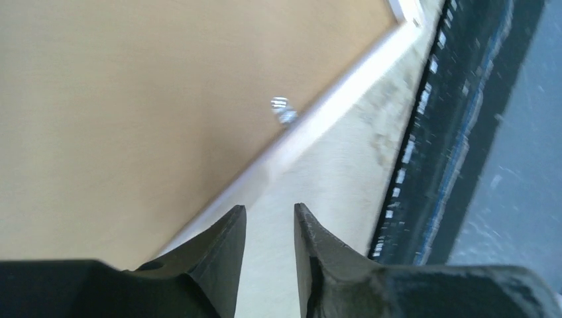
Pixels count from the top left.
Prompt: Give me the difference in range between the spot at pixel (498, 157) and the spot at pixel (277, 69), the first being farther. Tell me briefly.
Response: It's 13.2cm farther away.

Prompt: The spot at pixel (75, 246) and the spot at pixel (316, 175): which of them is farther from the lens? Tell me briefly.
Response: Looks like the spot at pixel (316, 175).

Prompt: Distance of the spot at pixel (110, 262) from camera < 8.9cm?
Response: no

Prompt: Quick one: depth of the spot at pixel (433, 220)? Tell me briefly.
Response: 28.0cm or so.

Prompt: What's the length of the vector from the spot at pixel (110, 262) to the spot at pixel (99, 173)? Tell me briefly.
Response: That's roughly 5.1cm.

Prompt: how far away is the spot at pixel (99, 173) from the camera in this shot
Tell me briefly.
Response: Depth: 13.8cm.

